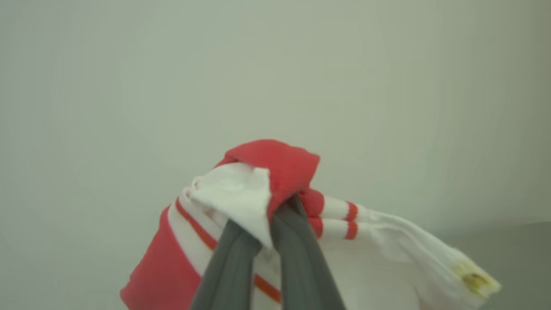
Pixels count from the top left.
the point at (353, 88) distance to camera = 563 mm
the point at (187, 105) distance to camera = 511 mm
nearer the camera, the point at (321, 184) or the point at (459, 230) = the point at (321, 184)
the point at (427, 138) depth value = 631 mm
